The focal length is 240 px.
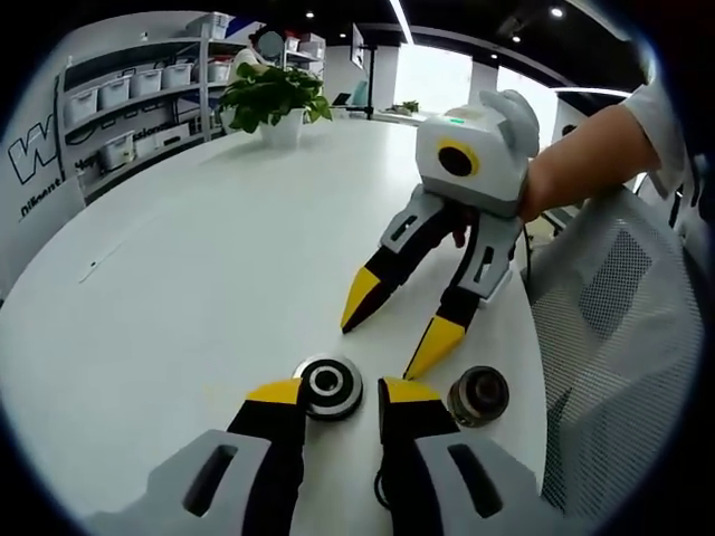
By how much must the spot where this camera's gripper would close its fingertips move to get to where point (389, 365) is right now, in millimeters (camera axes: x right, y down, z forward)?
(22, 7, 40)

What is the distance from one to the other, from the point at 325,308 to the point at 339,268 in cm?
5.2

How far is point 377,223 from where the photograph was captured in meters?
0.301

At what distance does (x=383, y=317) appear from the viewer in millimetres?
187

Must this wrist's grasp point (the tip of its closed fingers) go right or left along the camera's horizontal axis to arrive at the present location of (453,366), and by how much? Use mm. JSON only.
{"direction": "right", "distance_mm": 71}

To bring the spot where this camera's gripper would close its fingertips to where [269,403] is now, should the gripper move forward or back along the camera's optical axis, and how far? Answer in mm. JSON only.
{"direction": "back", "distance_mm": 32}

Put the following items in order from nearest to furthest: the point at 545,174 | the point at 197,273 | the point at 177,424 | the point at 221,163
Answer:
the point at 177,424 < the point at 545,174 < the point at 197,273 < the point at 221,163

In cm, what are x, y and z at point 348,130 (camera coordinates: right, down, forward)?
(-2.4, -68.4, 99.8)

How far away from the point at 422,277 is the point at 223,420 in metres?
0.209

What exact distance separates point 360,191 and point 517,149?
29.5 cm

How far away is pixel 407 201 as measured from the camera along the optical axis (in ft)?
1.201

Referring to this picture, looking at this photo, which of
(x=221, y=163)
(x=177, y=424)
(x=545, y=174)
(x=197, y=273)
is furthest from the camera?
(x=221, y=163)

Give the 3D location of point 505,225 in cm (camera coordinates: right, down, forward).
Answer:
(10.3, -3.1, 13.3)

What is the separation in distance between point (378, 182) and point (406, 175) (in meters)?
0.091

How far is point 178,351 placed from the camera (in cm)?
14.2

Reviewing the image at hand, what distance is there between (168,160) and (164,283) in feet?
2.939

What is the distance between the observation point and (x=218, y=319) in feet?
0.559

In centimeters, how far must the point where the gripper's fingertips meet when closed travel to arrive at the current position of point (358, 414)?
3.2

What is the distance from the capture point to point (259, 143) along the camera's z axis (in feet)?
2.383

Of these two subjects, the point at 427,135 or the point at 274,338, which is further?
the point at 274,338

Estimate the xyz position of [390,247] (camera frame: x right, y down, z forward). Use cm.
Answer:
(2.8, -1.8, 17.3)

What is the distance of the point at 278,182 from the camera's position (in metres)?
0.403

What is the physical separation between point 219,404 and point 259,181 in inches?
15.86

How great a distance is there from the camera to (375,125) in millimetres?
1280

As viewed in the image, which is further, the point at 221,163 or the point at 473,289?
the point at 221,163

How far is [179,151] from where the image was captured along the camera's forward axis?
179.2 cm

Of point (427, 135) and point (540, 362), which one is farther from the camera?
point (540, 362)
